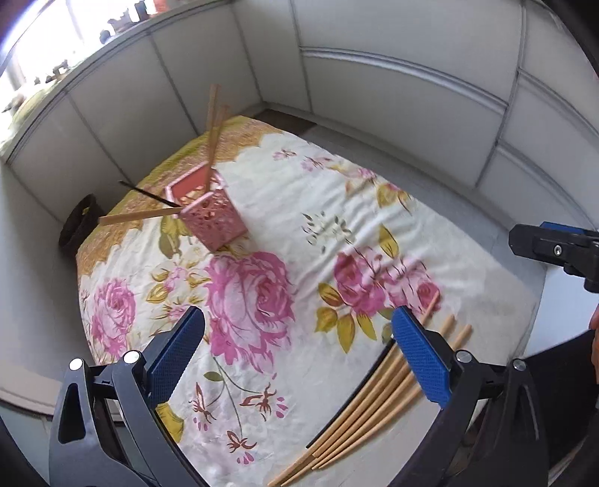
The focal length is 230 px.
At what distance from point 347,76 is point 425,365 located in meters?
0.842

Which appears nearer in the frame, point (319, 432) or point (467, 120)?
point (319, 432)

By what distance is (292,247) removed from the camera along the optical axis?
12.48 inches

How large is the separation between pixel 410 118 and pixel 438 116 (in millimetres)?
104

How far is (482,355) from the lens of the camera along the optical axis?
18.8 centimetres

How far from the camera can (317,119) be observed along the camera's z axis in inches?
37.90

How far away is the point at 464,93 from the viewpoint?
0.381 meters

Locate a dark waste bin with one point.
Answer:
(76, 229)

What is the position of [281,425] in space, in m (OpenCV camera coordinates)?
(-0.021, 0.201, 0.200)

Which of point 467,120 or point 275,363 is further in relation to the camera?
point 467,120

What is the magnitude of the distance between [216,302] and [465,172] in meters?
0.747

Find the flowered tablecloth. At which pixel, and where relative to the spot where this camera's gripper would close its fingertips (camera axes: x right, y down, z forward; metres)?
(269,209), offset (-0.048, -0.090, 0.230)

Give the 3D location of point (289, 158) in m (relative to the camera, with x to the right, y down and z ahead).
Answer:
(-0.020, -0.164, 0.416)

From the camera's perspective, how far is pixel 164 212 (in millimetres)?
227

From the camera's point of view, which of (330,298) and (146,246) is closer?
(330,298)

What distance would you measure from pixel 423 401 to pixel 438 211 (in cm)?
64.5

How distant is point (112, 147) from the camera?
2.213 ft

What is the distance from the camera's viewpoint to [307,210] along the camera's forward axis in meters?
0.345

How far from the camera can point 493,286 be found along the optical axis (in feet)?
0.734

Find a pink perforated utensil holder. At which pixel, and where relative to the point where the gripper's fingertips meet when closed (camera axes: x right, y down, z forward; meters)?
(209, 215), offset (-0.118, -0.073, 0.154)
